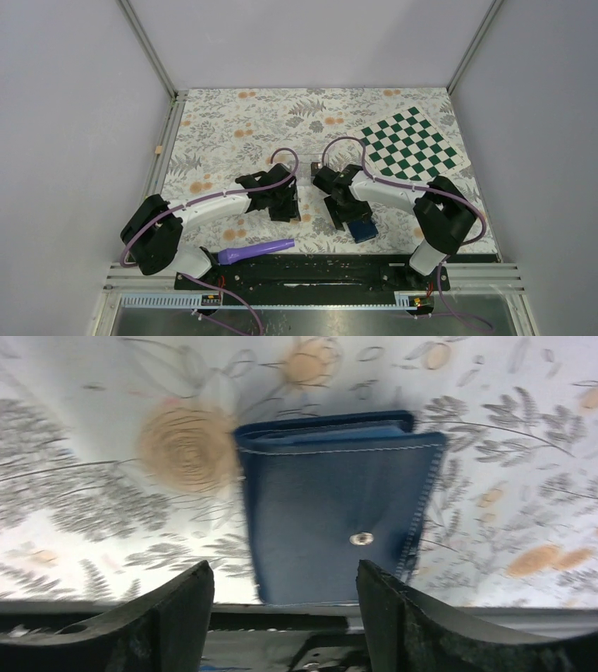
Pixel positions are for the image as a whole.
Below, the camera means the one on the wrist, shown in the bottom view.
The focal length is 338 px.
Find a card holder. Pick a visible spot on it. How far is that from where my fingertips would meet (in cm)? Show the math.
Where the fingertips would meet: at (285, 568), depth: about 14.9 cm
Card holder: at (335, 502), depth: about 13.8 cm
Forward = object depth - fingertip depth = 13.8 - 14.9 = -1.1 cm
Right of the fingertips: about 2.1 cm
Down from the fingertips: about -2.8 cm
Straight-line distance = sqrt(forward^2 + right^2 + down^2) = sqrt((-1.1)^2 + 2.1^2 + (-2.8)^2) = 3.7 cm
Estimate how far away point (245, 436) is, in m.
0.128
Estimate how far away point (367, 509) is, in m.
0.142
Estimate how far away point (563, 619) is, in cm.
36.3
